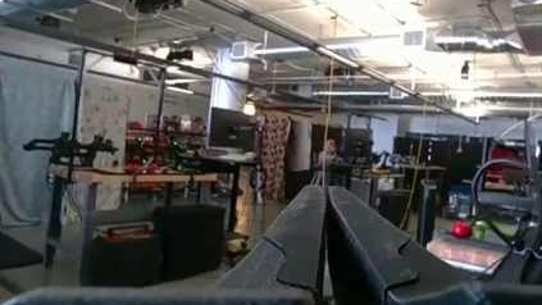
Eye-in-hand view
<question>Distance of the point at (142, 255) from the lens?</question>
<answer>The distance from the camera to the point at (142, 255) is 3.362 meters.</answer>
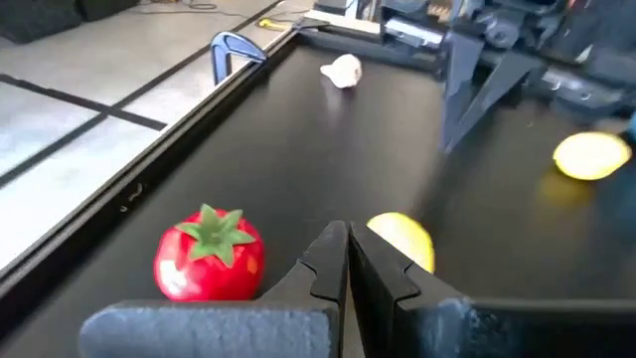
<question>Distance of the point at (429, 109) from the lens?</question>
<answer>The distance from the camera to the point at (429, 109) is 0.452 meters.</answer>
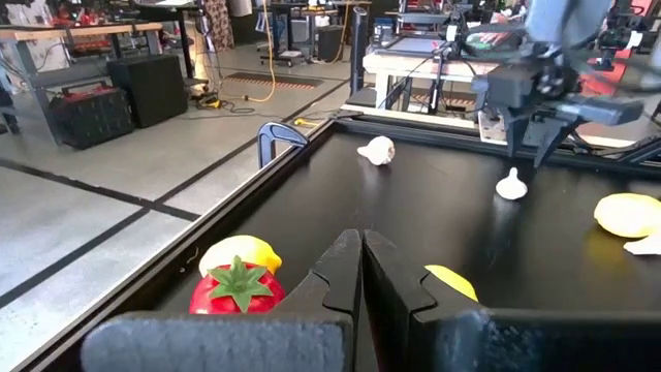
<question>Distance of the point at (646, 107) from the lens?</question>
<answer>The distance from the camera to the point at (646, 107) is 0.335 meters.</answer>
